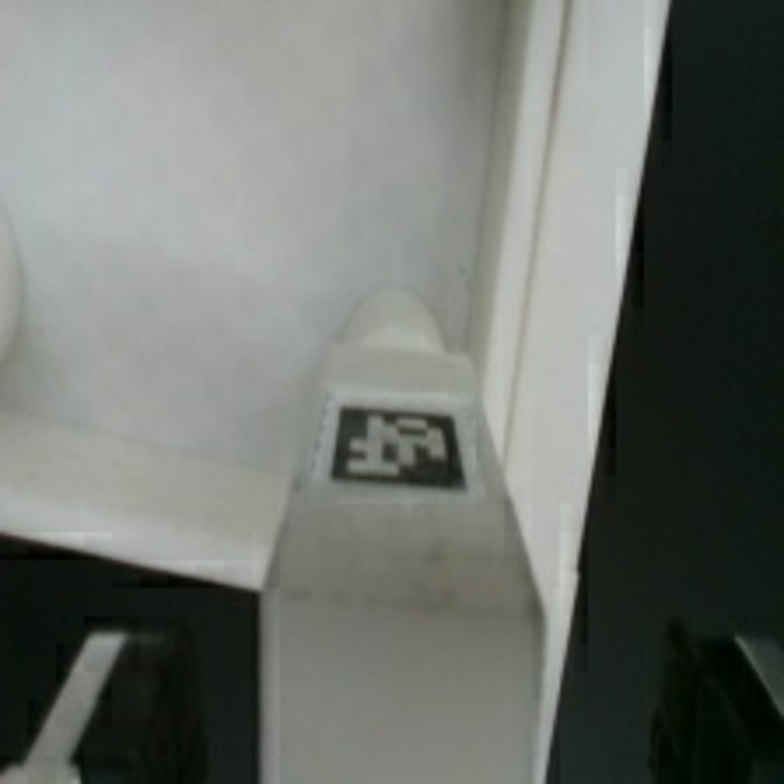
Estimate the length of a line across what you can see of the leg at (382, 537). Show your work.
Physical size ≈ 3.1 cm
Opposite edges: (278, 537), (519, 537)
Size in pixels = 519 - 278 = 241 px
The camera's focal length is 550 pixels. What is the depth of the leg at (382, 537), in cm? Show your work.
Distance = focal length * physical size / size in pixels = 550 * 3.1 / 241 = 7.1 cm
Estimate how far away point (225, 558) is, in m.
0.132
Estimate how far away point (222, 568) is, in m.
0.132
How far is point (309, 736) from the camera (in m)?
0.064
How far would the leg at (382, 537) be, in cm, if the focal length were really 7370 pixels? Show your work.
Distance = focal length * physical size / size in pixels = 7370 * 3.1 / 241 = 94.8 cm
